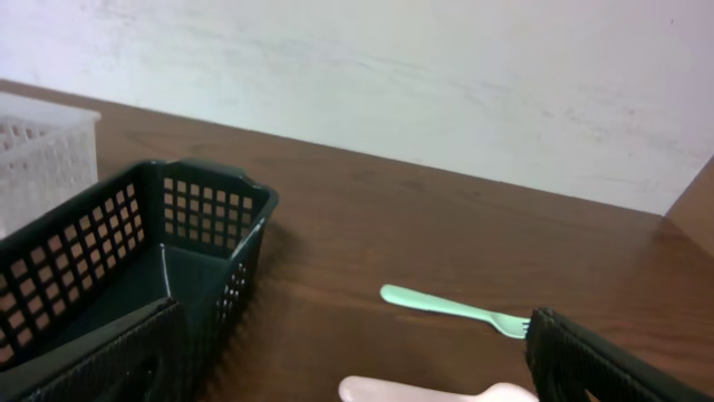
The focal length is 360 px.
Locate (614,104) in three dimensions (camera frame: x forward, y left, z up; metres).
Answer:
(0.556, -0.404, 0.147)

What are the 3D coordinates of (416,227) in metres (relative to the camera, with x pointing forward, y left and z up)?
(0.459, -0.080, -0.035)

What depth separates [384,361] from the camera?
0.28 meters

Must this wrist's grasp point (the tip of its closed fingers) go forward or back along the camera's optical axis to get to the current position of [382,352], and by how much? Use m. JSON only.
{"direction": "forward", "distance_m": 0.196}

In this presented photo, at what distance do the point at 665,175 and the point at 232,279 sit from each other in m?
0.72

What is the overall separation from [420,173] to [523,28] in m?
0.26

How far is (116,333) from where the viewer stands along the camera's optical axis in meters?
0.07

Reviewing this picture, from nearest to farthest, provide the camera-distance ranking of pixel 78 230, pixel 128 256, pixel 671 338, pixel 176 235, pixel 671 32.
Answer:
pixel 78 230
pixel 128 256
pixel 176 235
pixel 671 338
pixel 671 32

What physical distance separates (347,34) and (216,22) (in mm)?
190

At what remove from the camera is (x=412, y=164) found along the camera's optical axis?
625 millimetres

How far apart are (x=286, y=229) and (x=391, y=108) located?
0.28 meters

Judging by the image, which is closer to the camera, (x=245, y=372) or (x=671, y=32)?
(x=245, y=372)

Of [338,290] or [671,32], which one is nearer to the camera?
[338,290]

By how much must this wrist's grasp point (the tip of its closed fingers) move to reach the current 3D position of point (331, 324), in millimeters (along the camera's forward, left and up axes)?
(210, 18, -70)

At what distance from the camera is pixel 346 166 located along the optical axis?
56.7 centimetres

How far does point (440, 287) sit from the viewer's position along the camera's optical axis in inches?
14.60

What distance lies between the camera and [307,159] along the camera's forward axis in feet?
1.86

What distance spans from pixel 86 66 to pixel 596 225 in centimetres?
84.7

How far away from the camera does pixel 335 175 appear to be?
1.762ft

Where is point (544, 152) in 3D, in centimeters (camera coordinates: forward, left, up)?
(60.2, -32.0, 7.9)

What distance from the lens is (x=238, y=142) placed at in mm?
571

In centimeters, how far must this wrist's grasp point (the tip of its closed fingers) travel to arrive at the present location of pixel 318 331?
21.7

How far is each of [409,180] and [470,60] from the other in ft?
0.65

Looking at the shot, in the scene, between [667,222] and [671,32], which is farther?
[667,222]

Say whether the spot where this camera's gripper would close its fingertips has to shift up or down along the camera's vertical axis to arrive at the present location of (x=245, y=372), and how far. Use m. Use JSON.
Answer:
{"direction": "down", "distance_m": 0.087}

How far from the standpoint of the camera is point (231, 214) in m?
0.34

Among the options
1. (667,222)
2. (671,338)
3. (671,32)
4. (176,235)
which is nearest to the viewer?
(176,235)
